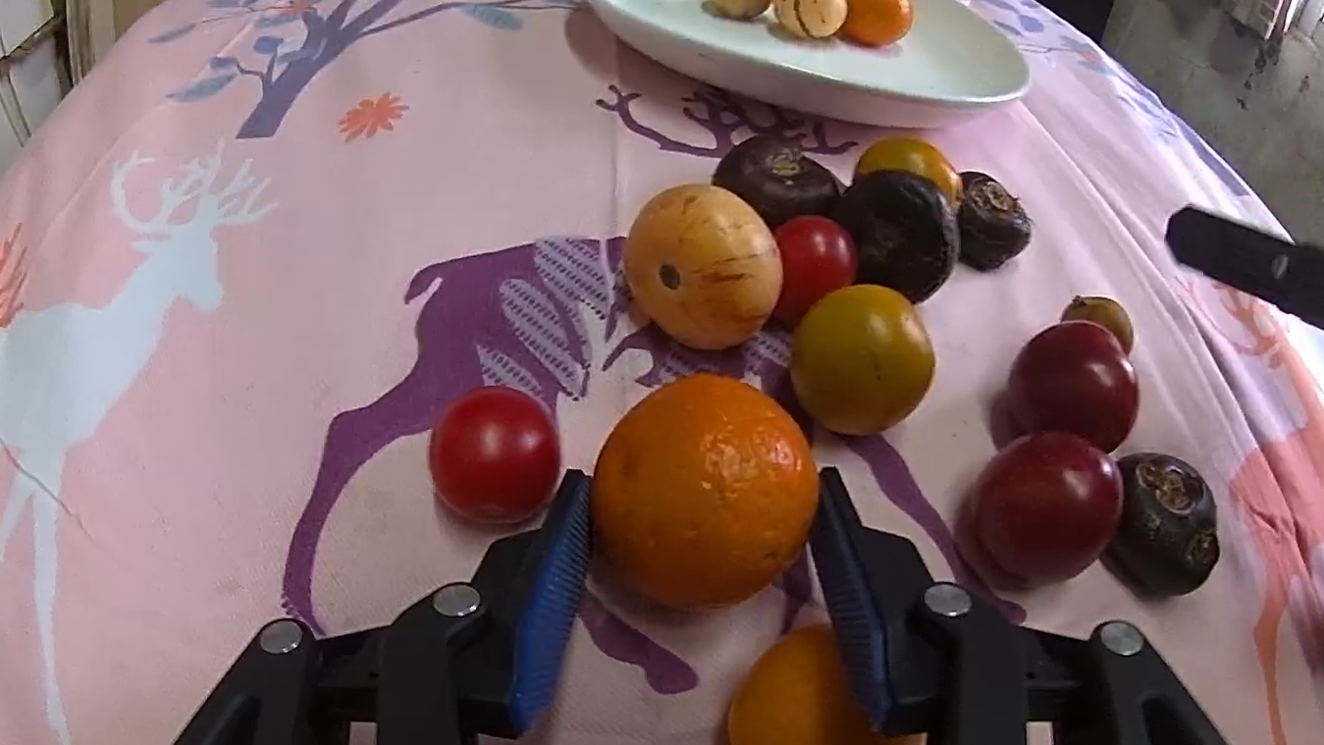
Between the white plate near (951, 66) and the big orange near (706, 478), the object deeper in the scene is the white plate.
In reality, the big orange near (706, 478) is 4.5 cm wide.
